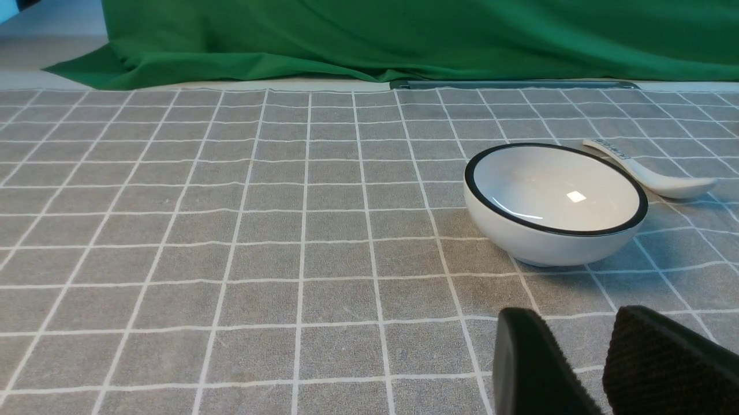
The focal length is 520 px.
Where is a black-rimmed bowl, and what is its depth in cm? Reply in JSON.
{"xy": [554, 202], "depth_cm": 36.7}
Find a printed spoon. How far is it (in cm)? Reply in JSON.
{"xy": [652, 173], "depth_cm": 44.4}
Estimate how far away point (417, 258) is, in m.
0.357
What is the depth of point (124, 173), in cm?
44.1
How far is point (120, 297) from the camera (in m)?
0.322
